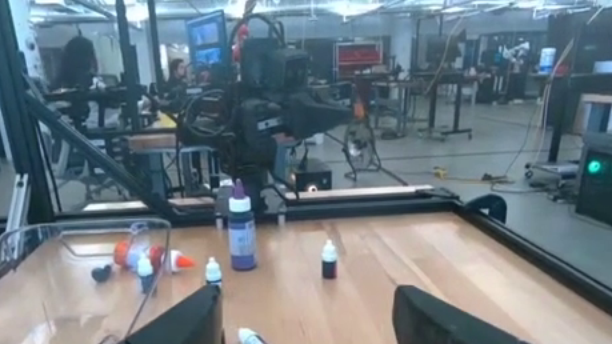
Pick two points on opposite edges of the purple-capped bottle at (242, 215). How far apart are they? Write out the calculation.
Actual size ~ 11.4 cm
Endpoints: (242, 184), (242, 270)
Size in pixels = 270 - 184 = 86 px
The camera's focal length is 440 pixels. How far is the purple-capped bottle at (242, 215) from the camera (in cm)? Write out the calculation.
Distance = focal length * actual size / size in pixels = 440 * 11.4 / 86 = 58.3 cm
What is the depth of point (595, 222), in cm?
326.4
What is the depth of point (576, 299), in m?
0.477
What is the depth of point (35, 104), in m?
0.690
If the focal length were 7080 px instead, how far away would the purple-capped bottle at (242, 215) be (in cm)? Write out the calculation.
Distance = focal length * actual size / size in pixels = 7080 * 11.4 / 86 = 938.5 cm
